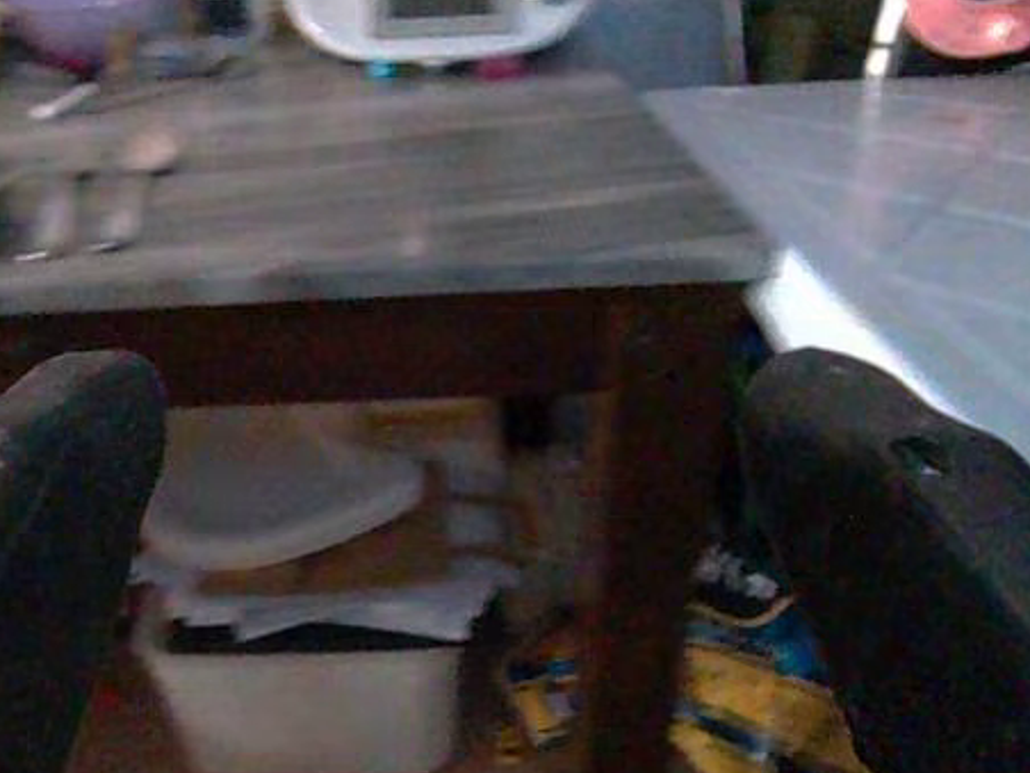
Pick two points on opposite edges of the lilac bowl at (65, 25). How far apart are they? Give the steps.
Physical size: about 12.3 cm
Opposite edges: (14, 25), (153, 25)
Size in the image = 153 - 14 = 139 px
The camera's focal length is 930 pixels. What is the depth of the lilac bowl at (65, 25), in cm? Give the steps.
Distance from the camera = focal length * physical size / size in the image = 930 * 12.3 / 139 = 82.3 cm
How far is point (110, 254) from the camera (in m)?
0.454
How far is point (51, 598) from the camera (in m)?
0.071
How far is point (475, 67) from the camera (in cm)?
74.8
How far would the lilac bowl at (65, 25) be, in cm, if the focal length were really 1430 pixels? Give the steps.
Distance from the camera = focal length * physical size / size in the image = 1430 * 12.3 / 139 = 126.5 cm
